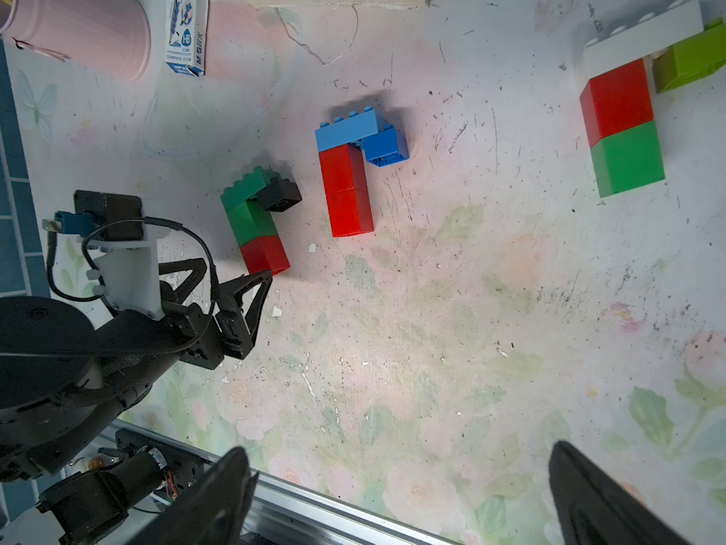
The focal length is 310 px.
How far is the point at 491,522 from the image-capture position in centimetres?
31.1

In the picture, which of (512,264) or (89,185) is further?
(89,185)

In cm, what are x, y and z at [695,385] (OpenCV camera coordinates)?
(27.0, 8.5, 22.1)

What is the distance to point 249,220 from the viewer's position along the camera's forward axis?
1.148 feet

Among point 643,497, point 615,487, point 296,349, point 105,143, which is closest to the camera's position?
point 615,487

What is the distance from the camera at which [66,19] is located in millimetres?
355

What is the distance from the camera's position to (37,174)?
0.591 m

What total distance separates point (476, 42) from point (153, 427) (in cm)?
67.9

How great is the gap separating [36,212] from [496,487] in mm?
839

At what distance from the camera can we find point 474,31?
0.866 feet

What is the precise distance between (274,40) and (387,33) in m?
0.134

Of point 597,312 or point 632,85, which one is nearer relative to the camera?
point 632,85

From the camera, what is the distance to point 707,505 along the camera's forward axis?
225 millimetres

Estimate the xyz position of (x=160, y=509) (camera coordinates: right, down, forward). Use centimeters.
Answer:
(-36.2, 39.9, 58.0)

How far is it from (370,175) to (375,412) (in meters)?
0.249

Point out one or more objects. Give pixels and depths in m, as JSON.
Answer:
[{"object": "lego", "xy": [345, 183], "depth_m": 0.300}, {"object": "lime brick", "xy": [697, 56], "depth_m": 0.179}, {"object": "white long brick", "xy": [640, 40], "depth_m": 0.191}]

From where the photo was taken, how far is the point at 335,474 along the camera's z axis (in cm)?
39.2

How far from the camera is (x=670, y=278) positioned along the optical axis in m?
0.221
